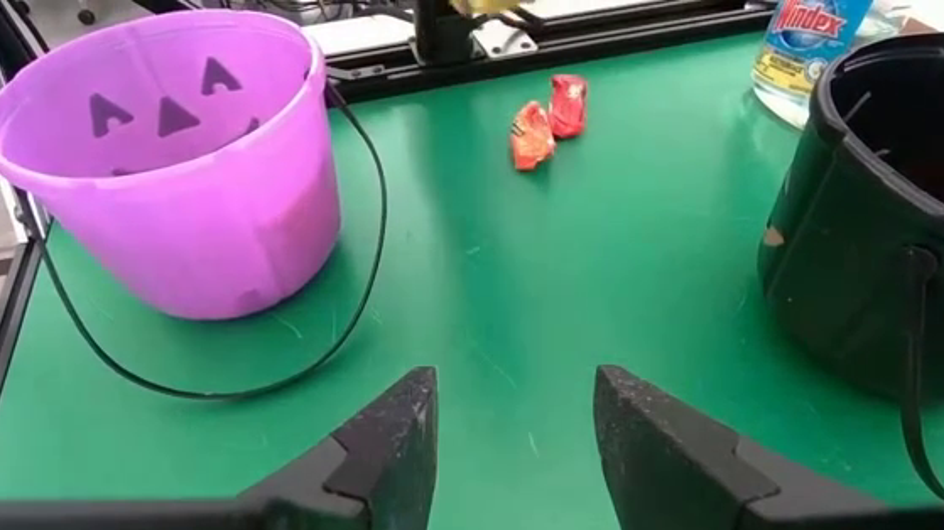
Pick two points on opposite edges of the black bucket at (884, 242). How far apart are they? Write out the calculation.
True size ≈ 19.0 cm
Opposite edges: (882, 43), (882, 394)
Size in pixels = 394 - 43 = 351 px
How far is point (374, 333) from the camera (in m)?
0.351
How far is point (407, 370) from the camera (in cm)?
33.2
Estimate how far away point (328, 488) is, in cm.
6.1
